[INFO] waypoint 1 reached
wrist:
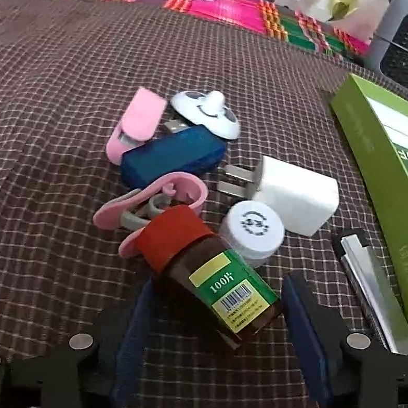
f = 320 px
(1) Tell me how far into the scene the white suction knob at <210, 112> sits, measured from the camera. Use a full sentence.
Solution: From the look of it, the white suction knob at <210, 112> is 172 mm from the camera.
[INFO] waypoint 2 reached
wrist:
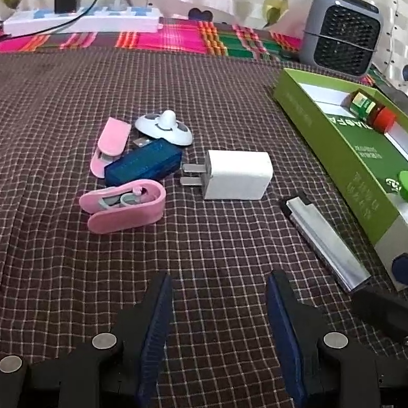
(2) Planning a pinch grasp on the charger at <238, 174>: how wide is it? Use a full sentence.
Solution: Side to side, the width of the charger at <238, 174> is about 31 mm.
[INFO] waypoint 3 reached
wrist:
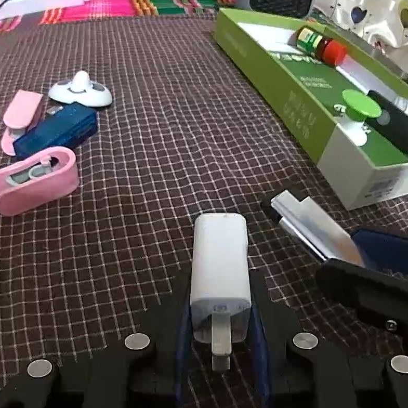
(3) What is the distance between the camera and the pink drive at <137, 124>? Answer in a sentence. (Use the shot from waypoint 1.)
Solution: The camera's distance to the pink drive at <137, 124> comes out to 145 mm.
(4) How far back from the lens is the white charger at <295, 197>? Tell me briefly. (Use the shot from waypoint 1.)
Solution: The white charger at <295, 197> sits 140 mm from the camera.
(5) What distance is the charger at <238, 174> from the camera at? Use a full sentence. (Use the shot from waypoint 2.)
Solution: From the look of it, the charger at <238, 174> is 189 mm from the camera.
